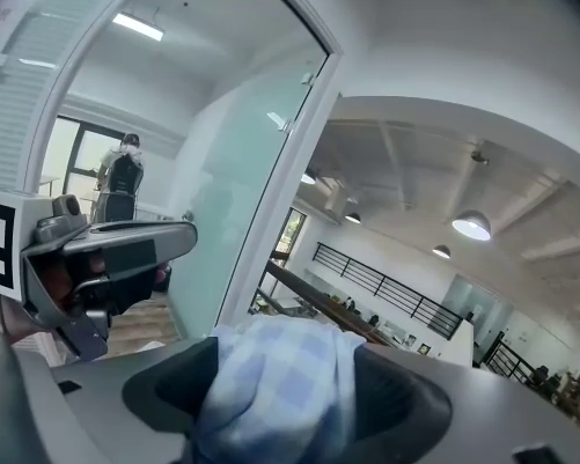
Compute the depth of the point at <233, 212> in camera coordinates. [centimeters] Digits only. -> 98.6
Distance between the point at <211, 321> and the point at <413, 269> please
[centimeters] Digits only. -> 538.0
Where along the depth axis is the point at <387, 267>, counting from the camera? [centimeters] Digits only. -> 485.7
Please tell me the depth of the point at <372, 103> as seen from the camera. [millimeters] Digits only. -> 782
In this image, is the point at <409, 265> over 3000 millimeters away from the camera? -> yes
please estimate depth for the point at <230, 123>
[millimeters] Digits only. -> 1229
